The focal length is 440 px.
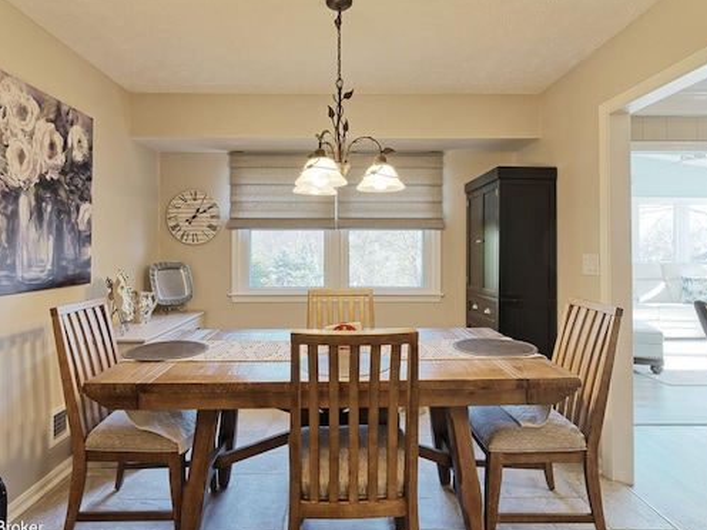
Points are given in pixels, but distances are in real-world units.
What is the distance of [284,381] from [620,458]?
2.01 metres

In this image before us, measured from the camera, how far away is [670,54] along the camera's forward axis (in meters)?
2.03

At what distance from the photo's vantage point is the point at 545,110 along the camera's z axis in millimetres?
3229

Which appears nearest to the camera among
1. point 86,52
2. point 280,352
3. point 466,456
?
point 466,456

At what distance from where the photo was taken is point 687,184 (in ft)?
23.5

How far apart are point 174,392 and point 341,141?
1.32m

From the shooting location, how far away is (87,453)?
1804mm

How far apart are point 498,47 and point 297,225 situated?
2.02m

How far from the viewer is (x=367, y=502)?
1.57 metres

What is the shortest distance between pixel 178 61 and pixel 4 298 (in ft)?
5.49

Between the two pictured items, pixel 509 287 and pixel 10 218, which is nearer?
pixel 10 218

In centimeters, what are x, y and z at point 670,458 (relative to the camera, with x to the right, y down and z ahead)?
(192, 117, 276)

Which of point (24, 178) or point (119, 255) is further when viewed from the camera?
point (119, 255)

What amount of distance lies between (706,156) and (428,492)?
14.8ft

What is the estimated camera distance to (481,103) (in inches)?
130

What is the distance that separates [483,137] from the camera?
3.33m

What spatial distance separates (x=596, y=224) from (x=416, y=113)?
1.49m

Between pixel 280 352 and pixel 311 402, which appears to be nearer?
pixel 311 402

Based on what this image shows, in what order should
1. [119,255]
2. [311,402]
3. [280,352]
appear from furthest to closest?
[119,255] → [280,352] → [311,402]

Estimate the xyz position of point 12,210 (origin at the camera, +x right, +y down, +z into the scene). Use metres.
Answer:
(-1.61, -0.26, 2.00)

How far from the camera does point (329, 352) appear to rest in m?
1.43

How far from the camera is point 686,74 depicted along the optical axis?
1.94 metres

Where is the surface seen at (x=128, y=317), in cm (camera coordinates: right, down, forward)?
(-147, 34, 283)
